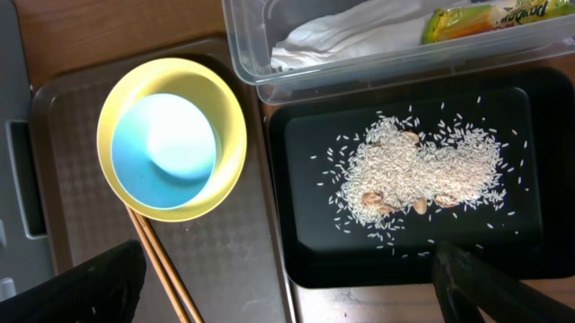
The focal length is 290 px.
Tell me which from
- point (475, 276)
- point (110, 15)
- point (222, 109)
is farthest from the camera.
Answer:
point (110, 15)

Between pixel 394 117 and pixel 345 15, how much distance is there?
11.7 cm

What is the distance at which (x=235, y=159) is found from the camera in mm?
329

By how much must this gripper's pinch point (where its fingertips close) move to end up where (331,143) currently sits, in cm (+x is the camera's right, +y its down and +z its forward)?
(5.2, -5.4, 22.5)

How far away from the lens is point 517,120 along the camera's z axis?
0.288m

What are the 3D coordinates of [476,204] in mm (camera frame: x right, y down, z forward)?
(197, 45, 297)

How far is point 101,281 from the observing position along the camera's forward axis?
74 mm

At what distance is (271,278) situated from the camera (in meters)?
0.338

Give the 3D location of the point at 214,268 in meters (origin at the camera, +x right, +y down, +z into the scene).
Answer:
(-0.085, 0.131, 0.350)

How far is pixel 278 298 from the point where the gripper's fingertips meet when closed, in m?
0.274

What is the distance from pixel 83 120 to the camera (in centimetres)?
37.1

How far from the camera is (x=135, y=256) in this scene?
0.297 ft

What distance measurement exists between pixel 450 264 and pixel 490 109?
0.273 m

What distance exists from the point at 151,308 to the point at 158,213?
129 mm

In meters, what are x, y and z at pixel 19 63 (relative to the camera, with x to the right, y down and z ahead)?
(-0.346, -0.127, 0.377)

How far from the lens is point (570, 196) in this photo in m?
0.260

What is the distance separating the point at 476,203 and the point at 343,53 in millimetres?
206

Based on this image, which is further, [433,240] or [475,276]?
[433,240]

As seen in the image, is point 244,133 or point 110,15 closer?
point 244,133

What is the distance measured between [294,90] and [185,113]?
13.0 centimetres

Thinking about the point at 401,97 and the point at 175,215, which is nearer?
the point at 401,97

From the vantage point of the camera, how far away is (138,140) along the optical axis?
1.101 feet

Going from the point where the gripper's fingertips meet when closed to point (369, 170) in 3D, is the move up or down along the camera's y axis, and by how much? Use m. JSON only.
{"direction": "up", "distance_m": 0.023}

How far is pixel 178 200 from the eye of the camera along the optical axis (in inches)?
12.45

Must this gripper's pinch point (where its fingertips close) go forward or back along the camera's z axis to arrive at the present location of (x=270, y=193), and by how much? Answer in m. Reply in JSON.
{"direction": "forward", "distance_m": 0.234}

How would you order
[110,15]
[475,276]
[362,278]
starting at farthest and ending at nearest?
[110,15] > [362,278] > [475,276]

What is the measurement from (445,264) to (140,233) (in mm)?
359
